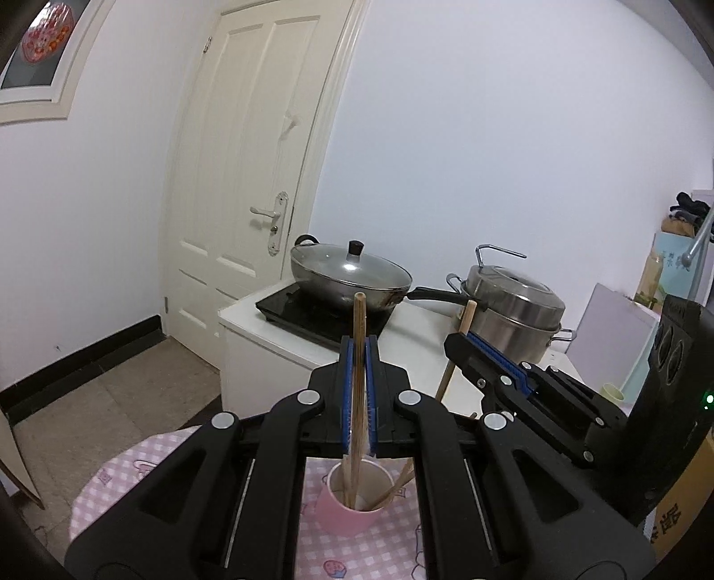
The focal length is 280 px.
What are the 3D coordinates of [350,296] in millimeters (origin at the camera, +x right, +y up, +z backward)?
(-19, -44, -588)

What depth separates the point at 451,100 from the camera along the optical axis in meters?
0.735

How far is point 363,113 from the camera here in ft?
2.720

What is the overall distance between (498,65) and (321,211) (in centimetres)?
84.2

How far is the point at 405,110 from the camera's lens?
787mm

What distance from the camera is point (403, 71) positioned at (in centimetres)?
75.0

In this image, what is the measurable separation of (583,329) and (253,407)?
109.1 cm

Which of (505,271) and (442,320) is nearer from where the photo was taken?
(505,271)

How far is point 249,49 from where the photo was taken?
87.8cm

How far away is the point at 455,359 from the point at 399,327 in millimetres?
605

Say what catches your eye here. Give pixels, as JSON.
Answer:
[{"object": "pink cup", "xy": [353, 500]}, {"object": "wooden chopstick", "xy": [358, 339]}, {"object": "bench", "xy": [116, 473]}]

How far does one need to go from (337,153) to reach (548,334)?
839 mm

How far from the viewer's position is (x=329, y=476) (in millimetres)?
247

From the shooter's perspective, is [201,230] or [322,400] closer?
[322,400]

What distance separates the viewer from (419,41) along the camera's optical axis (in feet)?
2.296

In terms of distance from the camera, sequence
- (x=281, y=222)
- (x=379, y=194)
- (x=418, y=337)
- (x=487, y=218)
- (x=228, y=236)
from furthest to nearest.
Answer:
(x=228, y=236)
(x=281, y=222)
(x=379, y=194)
(x=487, y=218)
(x=418, y=337)

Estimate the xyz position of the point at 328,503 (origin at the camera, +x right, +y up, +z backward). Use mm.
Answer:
(-34, -251, -225)

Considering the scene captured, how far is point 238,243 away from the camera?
3.612 ft
